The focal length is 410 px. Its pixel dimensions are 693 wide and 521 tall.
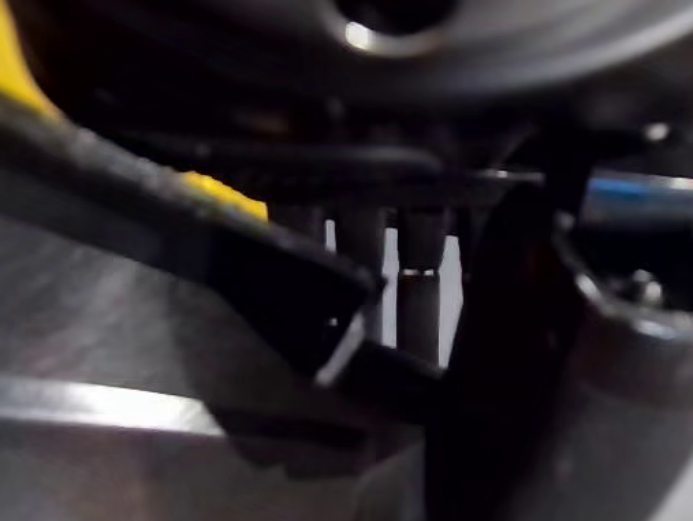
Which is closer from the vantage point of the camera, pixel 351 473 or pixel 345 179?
pixel 345 179

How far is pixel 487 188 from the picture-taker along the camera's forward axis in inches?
2.44

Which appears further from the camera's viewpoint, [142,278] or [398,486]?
[398,486]

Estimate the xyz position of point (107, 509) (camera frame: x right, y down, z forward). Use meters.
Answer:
(-0.038, 0.040, 0.068)

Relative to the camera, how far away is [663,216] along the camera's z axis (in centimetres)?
4.5

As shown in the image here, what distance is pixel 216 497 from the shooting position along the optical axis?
0.077 m

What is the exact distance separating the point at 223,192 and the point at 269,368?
54 millimetres

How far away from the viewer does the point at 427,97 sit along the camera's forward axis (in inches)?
1.76

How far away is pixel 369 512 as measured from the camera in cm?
9.1

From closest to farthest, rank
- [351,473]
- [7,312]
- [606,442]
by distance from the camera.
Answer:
[606,442], [7,312], [351,473]

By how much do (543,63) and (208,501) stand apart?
8.7cm

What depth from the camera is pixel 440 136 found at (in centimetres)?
4.9

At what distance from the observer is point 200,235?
6.5 centimetres

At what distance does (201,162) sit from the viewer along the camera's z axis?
0.057 m

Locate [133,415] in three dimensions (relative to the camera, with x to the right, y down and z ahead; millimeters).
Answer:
(-35, 25, 70)

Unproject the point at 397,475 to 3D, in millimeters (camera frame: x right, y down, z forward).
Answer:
(12, 50, 91)

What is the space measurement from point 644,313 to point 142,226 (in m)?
0.064

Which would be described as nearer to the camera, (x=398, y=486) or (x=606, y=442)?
(x=606, y=442)

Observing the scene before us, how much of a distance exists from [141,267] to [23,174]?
0.064 feet

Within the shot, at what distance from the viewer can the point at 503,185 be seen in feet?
0.195

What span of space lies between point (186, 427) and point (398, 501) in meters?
0.051

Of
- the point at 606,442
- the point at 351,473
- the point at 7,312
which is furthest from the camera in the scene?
the point at 351,473

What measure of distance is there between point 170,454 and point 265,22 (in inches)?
2.69
